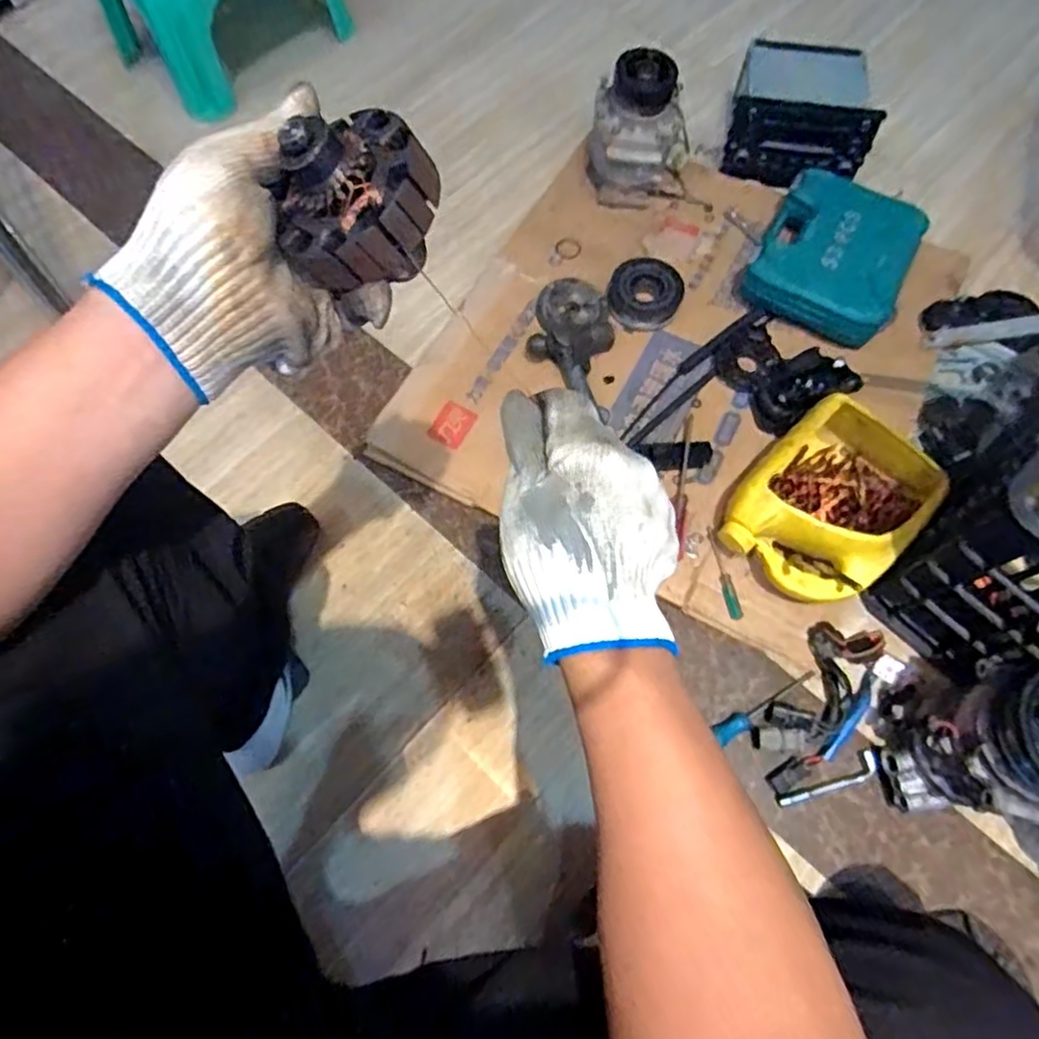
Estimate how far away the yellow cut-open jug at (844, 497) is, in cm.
78.9
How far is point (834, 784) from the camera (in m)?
0.72
